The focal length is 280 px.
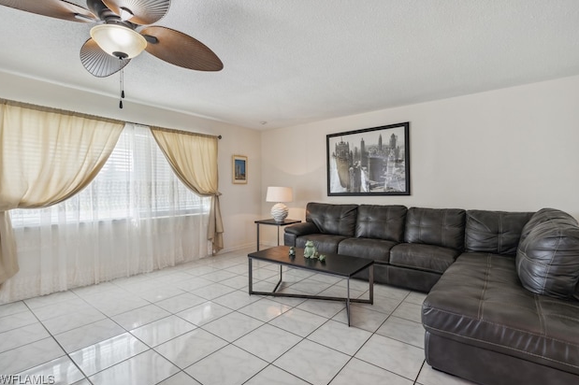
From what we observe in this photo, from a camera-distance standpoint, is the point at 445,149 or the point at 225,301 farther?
the point at 445,149

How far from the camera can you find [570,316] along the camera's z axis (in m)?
1.53

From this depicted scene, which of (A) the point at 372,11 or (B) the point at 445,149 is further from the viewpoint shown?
(B) the point at 445,149

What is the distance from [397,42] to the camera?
2.27m

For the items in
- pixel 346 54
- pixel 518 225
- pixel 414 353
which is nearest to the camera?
pixel 414 353

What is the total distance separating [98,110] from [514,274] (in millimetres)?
4721

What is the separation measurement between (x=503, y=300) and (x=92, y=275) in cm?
411

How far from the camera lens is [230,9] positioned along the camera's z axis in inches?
72.2

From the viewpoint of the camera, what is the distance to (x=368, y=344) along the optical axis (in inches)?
81.8

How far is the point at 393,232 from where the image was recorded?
370cm

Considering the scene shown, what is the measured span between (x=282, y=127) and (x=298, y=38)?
125 inches

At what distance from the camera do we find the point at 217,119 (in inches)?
189

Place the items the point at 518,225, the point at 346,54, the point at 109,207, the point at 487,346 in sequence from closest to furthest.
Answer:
the point at 487,346
the point at 346,54
the point at 518,225
the point at 109,207

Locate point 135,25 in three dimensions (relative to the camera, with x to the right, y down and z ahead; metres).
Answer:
(-1.00, -1.08, 1.79)

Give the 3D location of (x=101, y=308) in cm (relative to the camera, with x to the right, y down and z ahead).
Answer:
(-184, 114, 272)

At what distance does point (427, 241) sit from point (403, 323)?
1.36m

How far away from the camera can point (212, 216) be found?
4.70 metres

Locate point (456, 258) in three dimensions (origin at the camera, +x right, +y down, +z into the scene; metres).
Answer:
(1.78, 0.70, 2.96)

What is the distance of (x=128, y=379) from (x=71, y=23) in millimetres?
2456

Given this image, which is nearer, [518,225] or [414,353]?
[414,353]

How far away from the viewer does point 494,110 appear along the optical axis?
133 inches

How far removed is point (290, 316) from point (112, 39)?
7.96 ft

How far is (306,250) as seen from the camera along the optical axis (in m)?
2.92
